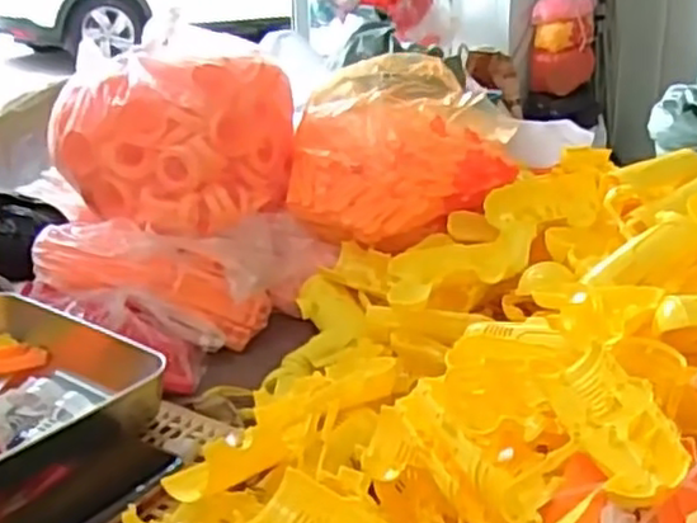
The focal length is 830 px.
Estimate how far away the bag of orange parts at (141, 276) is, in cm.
94.1
